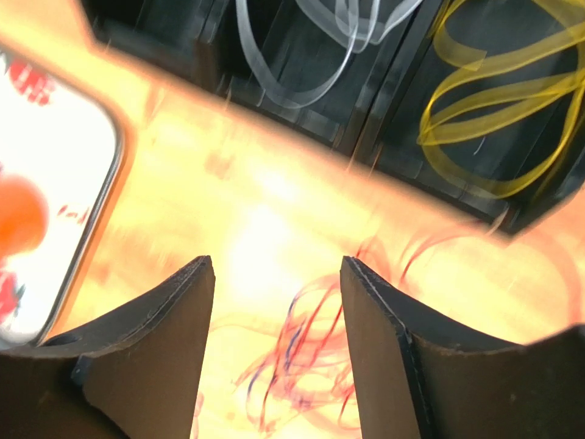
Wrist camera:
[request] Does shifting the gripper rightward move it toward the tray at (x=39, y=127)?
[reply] no
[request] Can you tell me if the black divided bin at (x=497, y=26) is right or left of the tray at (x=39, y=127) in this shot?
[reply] right
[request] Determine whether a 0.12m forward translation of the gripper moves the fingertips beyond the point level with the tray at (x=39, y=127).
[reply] no
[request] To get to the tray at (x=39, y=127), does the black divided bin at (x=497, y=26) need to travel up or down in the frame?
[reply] down
